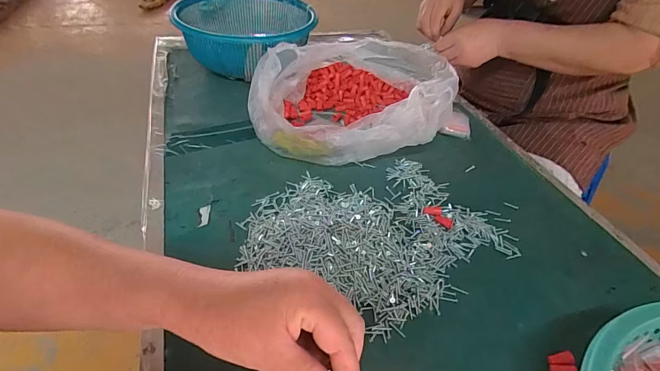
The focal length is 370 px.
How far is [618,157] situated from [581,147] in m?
1.739

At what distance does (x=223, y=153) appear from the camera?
0.581 meters

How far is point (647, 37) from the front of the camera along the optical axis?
0.605 m

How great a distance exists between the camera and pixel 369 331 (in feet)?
1.203

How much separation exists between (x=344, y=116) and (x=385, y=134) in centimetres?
15.3

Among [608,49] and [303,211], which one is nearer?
[303,211]

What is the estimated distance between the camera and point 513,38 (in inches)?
26.16

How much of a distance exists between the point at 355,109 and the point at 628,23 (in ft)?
1.559

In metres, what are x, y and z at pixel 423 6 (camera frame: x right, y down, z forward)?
(0.189, -0.361, 0.739)

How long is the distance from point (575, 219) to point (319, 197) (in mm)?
367

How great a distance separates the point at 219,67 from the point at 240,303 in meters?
0.663

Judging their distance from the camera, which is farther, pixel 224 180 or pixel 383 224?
pixel 224 180

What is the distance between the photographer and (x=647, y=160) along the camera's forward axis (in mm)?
2123

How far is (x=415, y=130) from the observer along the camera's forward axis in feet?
1.788

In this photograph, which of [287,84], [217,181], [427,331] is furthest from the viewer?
[287,84]

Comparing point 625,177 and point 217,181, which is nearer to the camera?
point 217,181

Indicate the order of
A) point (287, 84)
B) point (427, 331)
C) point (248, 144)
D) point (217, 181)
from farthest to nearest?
point (287, 84)
point (248, 144)
point (217, 181)
point (427, 331)

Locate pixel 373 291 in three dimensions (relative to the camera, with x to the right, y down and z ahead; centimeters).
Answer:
(4.7, 11.5, 39.7)

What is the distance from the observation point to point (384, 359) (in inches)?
13.71

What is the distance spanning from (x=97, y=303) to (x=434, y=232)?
367mm

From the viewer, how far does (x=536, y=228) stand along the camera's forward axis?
0.502m

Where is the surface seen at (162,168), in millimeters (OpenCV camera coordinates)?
(-249, -25, 544)

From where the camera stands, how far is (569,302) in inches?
16.55
